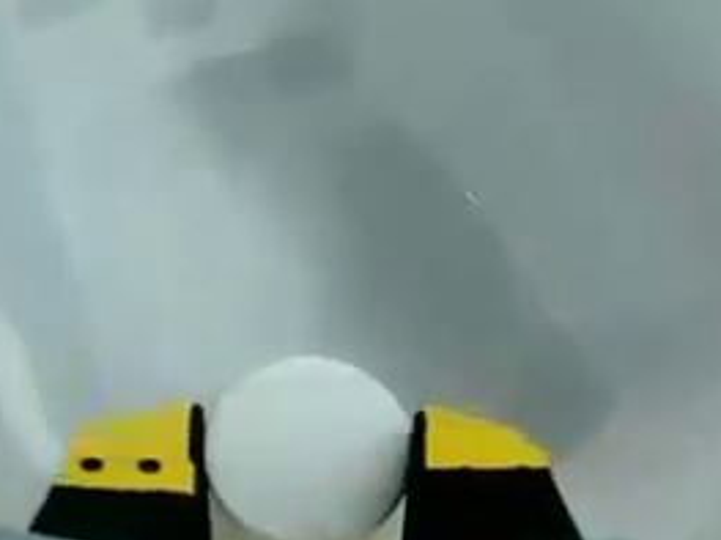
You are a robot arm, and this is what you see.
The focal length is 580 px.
Now find how far pixel x=346, y=250 is from pixel x=47, y=335.
A. 25.2 cm B. 17.3 cm
=> B. 17.3 cm
Determine whether pixel x=489, y=335 is positioned at a distance of less than 10 cm from the camera.
A. Yes B. No
=> B. No
What's the camera depth reading for pixel x=609, y=12?
A. 10.5 cm B. 22.0 cm
=> B. 22.0 cm
